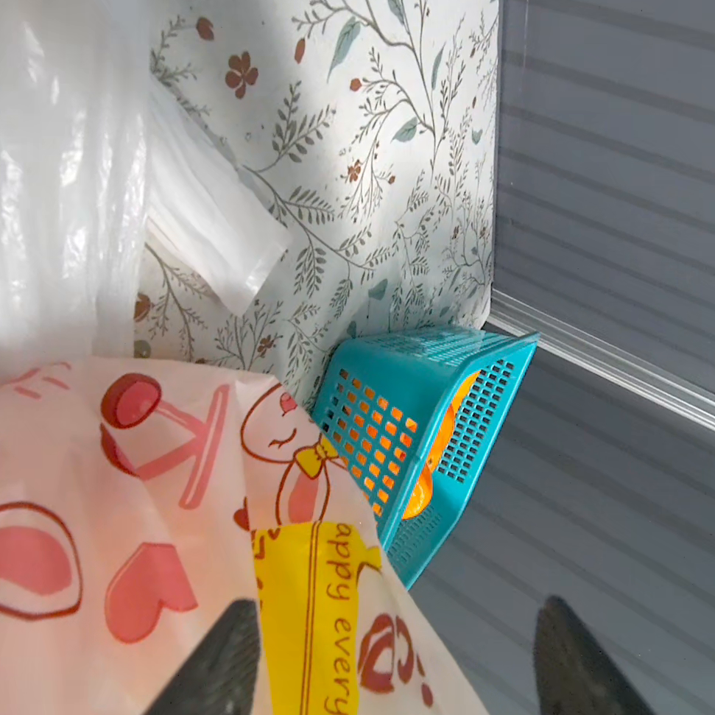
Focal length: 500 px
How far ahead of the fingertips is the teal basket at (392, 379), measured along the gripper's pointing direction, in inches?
9.0
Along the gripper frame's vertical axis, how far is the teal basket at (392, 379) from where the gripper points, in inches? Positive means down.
3.3
